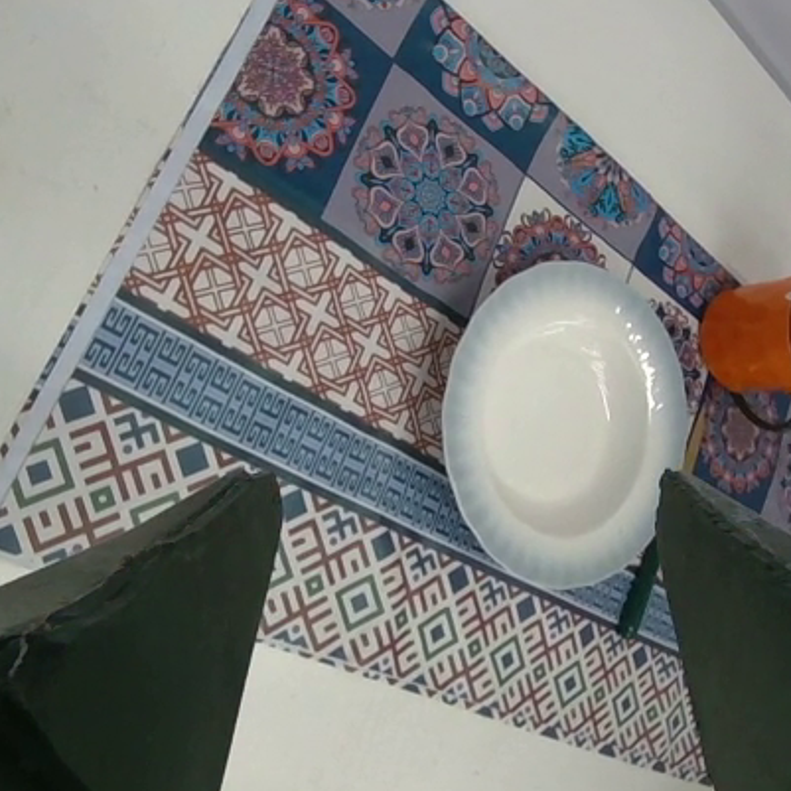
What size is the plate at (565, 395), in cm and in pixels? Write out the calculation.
Physical size ≈ 20.2 cm
Opposite edges: (504, 564), (618, 283)
Size in the image = √((618 − 504)² + (564 − 283)²) = 303 px
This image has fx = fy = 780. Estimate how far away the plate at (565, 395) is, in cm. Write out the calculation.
Distance = focal length × physical size ÷ size in the image = 780 × 20.2 ÷ 303 = 52.0 cm
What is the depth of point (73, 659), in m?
0.076
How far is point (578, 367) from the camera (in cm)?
53.4
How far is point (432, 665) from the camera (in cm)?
47.9
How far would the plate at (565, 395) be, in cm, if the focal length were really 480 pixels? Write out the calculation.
Distance = focal length × physical size ÷ size in the image = 480 × 20.2 ÷ 303 = 32.0 cm
